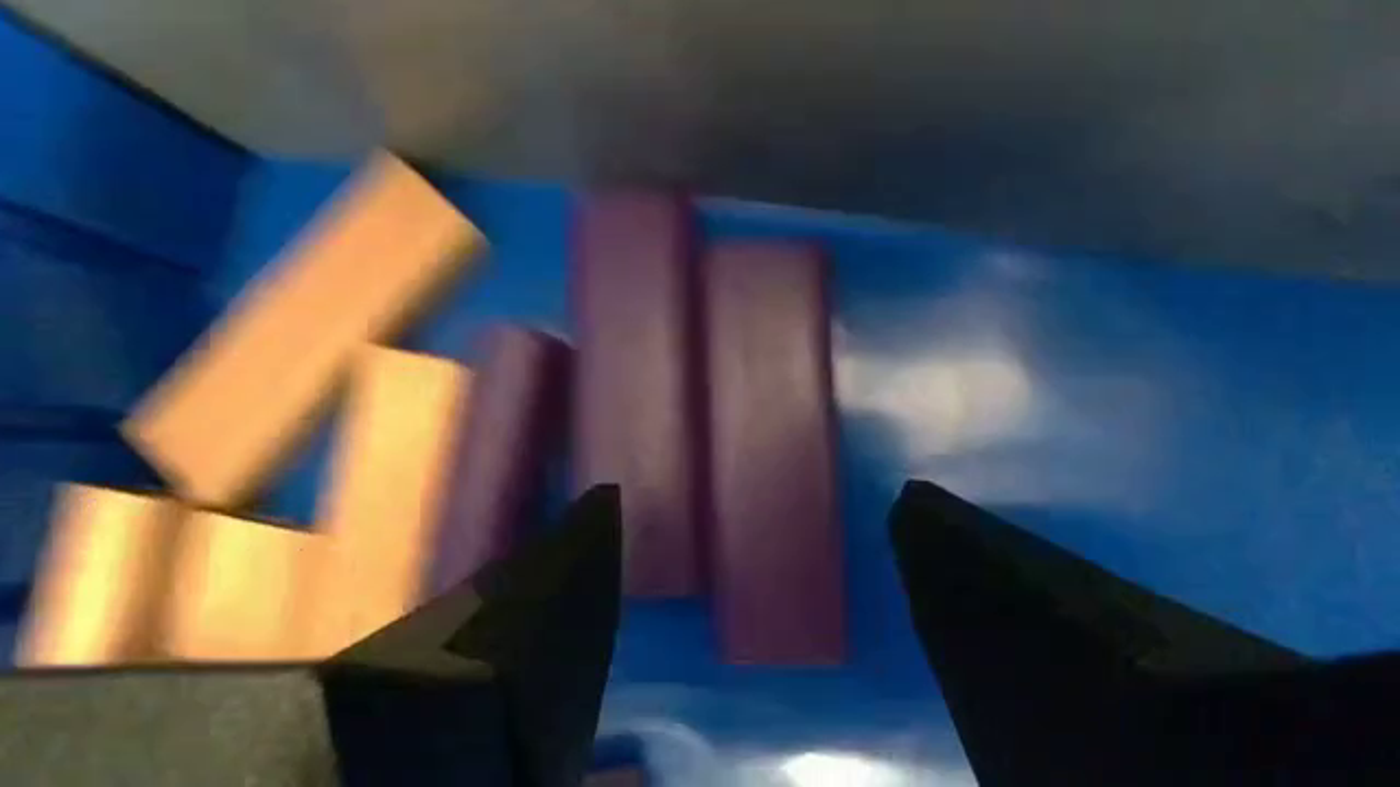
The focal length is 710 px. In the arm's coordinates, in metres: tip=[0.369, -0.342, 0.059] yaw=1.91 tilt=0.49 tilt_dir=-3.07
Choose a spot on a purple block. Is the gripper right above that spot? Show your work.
Purple block: at (775, 538)
Spot straight below the gripper: (742, 509)
Offset right in the picture: about 0.006 m
Offset up in the picture: about -0.005 m
Picture right, in the arm's axes = (cos(yaw), sin(yaw)) = (cos(1.91), sin(1.91)) = (-0.333, 0.943)
Picture up, in the arm's axes = (-sin(yaw), cos(yaw)) = (-0.943, -0.333)
Move = offset right * picture right + offset up * picture up = 0.006 * (-0.333, 0.943) + (-0.005) * (-0.943, -0.333) = (0.003, 0.007) m
New position = tip + move = (0.369, -0.342) + (0.003, 0.007) = (0.372, -0.335) m
Distance to move = sqrt(0.003^2 + 0.007^2) = 0.008 m
Lined up (within 0.02 m)? 0.008 < 0.02, so yes
